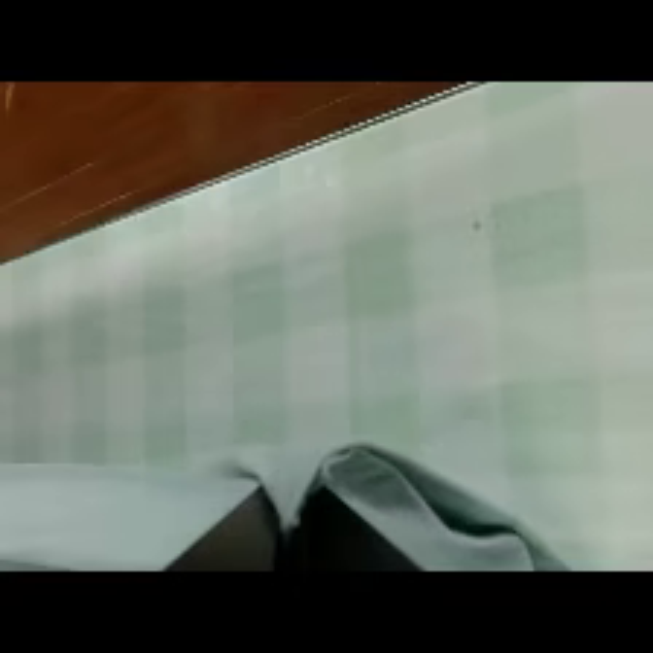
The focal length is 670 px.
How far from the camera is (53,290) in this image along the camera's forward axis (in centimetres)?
52.5

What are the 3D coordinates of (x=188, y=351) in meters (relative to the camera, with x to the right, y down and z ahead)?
(-0.061, -0.007, 0.425)

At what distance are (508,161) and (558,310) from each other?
75 millimetres

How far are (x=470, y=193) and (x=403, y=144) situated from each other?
0.05 metres

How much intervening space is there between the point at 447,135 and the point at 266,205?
117 millimetres

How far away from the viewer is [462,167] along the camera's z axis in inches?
12.93

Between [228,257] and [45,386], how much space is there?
0.20m

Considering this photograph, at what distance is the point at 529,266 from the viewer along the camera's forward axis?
0.31 metres

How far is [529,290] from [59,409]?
0.35 metres

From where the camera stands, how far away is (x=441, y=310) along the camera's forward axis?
1.087 feet

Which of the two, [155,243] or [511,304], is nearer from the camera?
[511,304]

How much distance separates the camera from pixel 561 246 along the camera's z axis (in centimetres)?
29.8

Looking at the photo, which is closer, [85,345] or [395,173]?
[395,173]

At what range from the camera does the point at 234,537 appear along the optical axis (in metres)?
0.15

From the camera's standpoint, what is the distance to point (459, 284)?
0.33 meters

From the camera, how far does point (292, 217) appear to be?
392mm

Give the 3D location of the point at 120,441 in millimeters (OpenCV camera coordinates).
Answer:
(-112, 55, 461)

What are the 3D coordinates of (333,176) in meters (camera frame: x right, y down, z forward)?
(0.028, -0.105, 0.375)

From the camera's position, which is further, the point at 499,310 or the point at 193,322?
the point at 193,322

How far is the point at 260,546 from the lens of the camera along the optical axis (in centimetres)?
14.4

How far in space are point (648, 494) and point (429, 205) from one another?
6.53 inches
